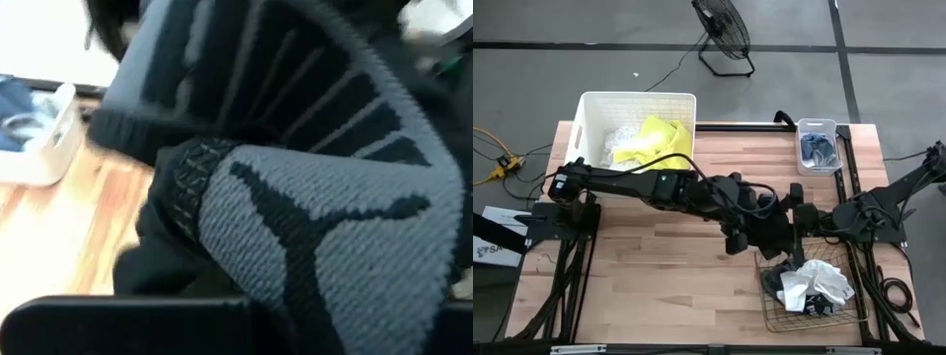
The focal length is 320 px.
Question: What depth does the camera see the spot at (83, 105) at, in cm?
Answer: 54.9

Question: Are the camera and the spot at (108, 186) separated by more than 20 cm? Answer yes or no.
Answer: yes

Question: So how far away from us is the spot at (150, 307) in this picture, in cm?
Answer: 3.5

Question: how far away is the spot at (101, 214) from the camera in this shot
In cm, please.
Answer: 44.9

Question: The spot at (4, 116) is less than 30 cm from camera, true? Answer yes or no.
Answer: no

